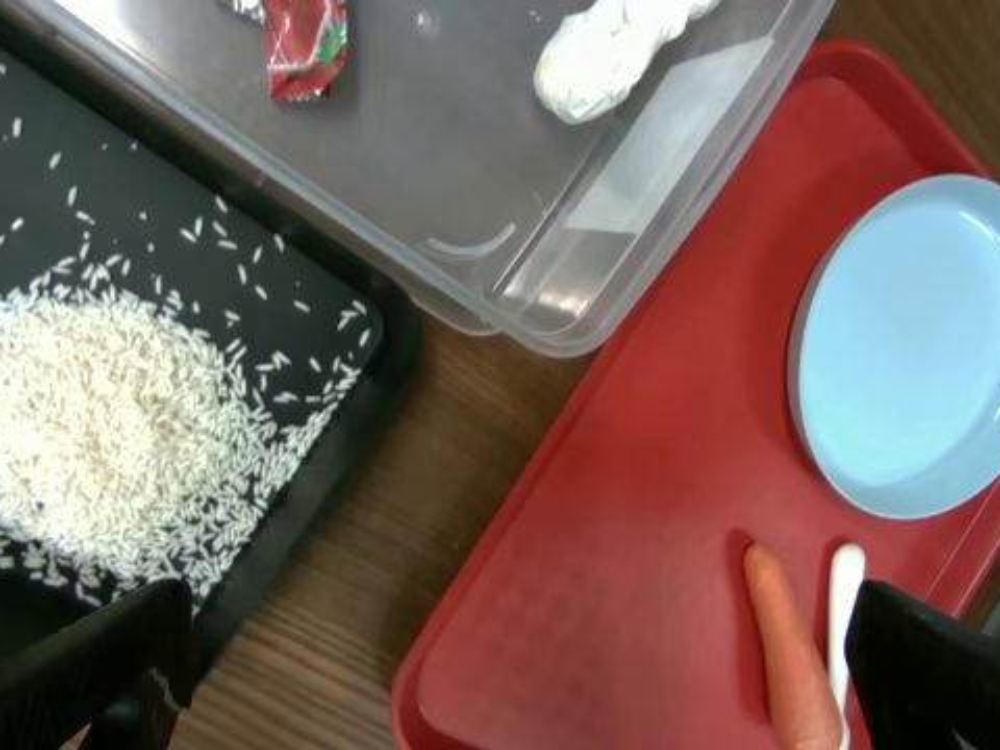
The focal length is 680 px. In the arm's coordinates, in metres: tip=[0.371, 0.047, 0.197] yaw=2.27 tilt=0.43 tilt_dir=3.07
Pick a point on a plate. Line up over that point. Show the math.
Plate: pixel (930, 326)
Where the gripper would land: (376, 387)
Error right in the picture ≈ 0.305 m
Error up in the picture ≈ 0.024 m
Picture right, in the arm's axes = (cos(yaw), sin(yaw)) = (cos(2.27), sin(2.27)) = (-0.644, 0.765)
Picture up, in the arm's axes = (-sin(yaw), cos(yaw)) = (-0.765, -0.644)
Move = error right * picture right + error up * picture up = 0.305 * (-0.644, 0.765) + 0.024 * (-0.765, -0.644) = (-0.215, 0.218) m
Goal = tip + move = (0.371, 0.047) + (-0.215, 0.218) = (0.156, 0.265) m
Length of the move = sqrt((-0.215)^2 + 0.218^2) = 0.306 m
Lined up before moving (within 0.02 m)? 0.306 >= 0.02, so no
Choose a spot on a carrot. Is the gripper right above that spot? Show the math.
Carrot: pixel (805, 715)
Where the gripper would land: (376, 387)
Error right in the picture ≈ 0.221 m
Error up in the picture ≈ -0.185 m
Picture right, in the arm's axes = (cos(yaw), sin(yaw)) = (cos(2.27), sin(2.27)) = (-0.644, 0.765)
Picture up, in the arm's axes = (-sin(yaw), cos(yaw)) = (-0.765, -0.644)
Move = error right * picture right + error up * picture up = 0.221 * (-0.644, 0.765) + (-0.185) * (-0.765, -0.644) = (-0.001, 0.288) m
Goal = tip + move = (0.371, 0.047) + (-0.001, 0.288) = (0.370, 0.335) m
Length of the move = sqrt((-0.001)^2 + 0.288^2) = 0.288 m
Lined up (within 0.02 m)? 0.288 >= 0.02, so no
